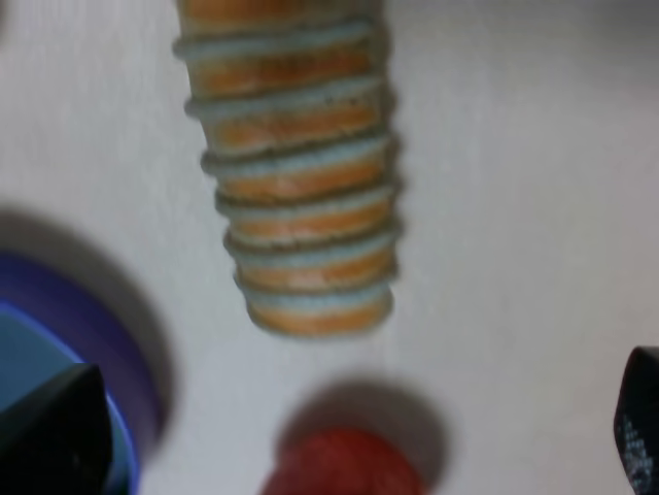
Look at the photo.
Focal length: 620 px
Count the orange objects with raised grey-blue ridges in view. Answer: There is one orange object with raised grey-blue ridges.
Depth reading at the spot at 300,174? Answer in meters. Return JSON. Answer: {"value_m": 0.194}
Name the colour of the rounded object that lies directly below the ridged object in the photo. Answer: The rounded object below the ridged one is red.
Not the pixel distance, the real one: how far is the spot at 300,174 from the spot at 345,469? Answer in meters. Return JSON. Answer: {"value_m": 0.119}
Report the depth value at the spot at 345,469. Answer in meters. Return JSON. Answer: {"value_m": 0.242}
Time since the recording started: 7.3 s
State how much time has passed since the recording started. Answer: 7.3 s have passed since the recording started.
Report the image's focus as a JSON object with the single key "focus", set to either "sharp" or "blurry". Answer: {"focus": "blurry"}
